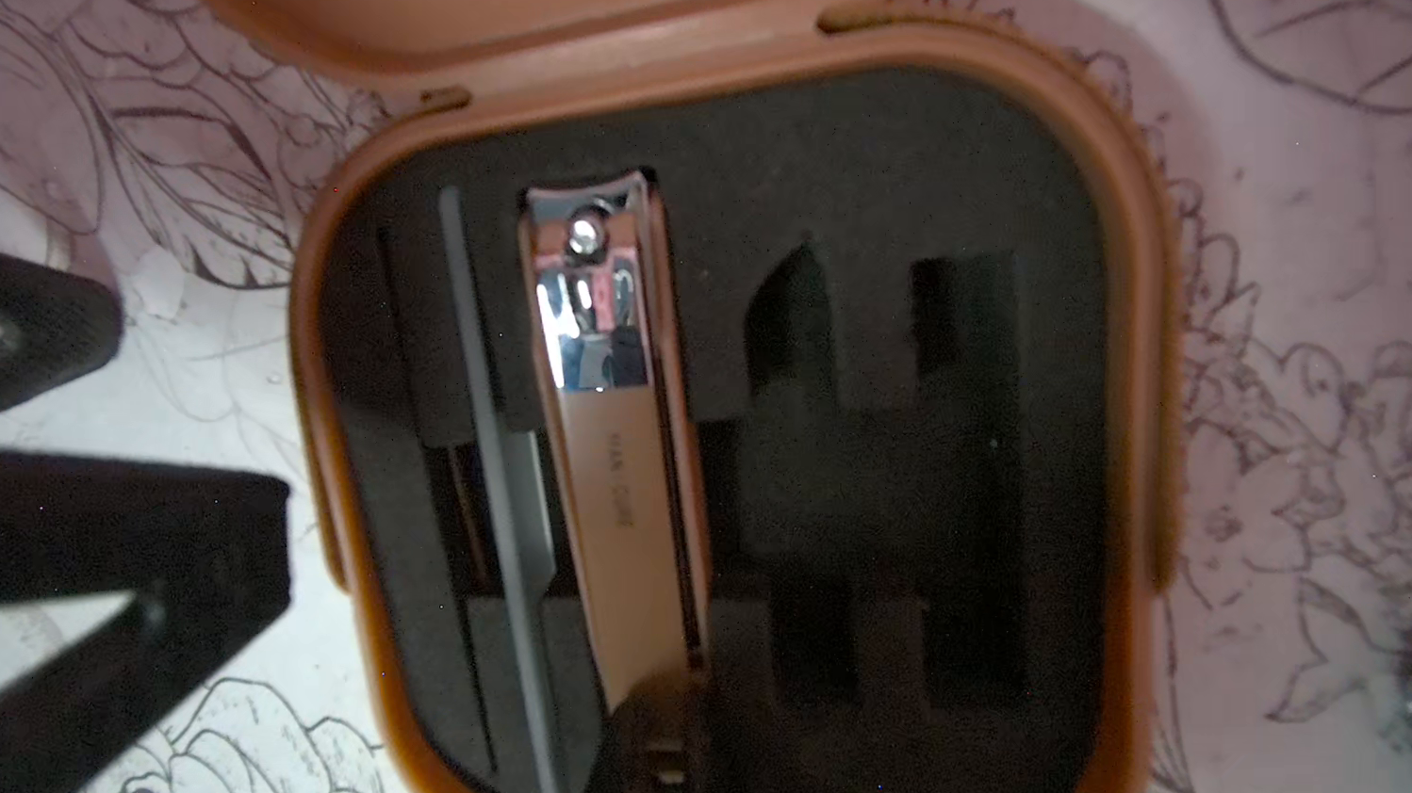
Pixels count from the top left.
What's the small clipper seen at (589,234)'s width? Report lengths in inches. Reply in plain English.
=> The small clipper seen at (589,234) is approximately 0.8 in in width.
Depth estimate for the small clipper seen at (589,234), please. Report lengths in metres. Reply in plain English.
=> The small clipper seen at (589,234) is at a depth of 0.081 m.
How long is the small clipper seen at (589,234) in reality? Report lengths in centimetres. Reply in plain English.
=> Lengthwise, the small clipper seen at (589,234) comes in at around 6.6 cm.
